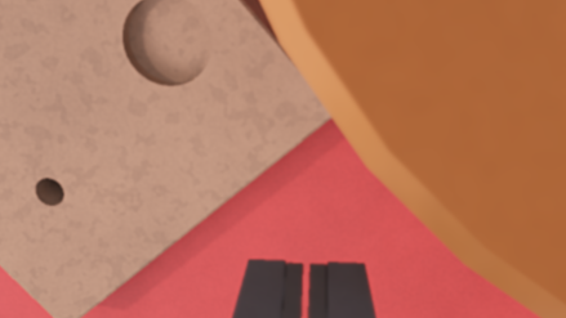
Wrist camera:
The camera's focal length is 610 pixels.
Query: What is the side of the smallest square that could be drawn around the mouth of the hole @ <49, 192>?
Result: about 6 millimeters
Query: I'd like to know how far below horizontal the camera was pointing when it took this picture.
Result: about 69°
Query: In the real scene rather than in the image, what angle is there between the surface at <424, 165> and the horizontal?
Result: about 69°
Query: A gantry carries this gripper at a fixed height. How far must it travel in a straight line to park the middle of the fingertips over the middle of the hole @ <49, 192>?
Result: about 55 millimeters
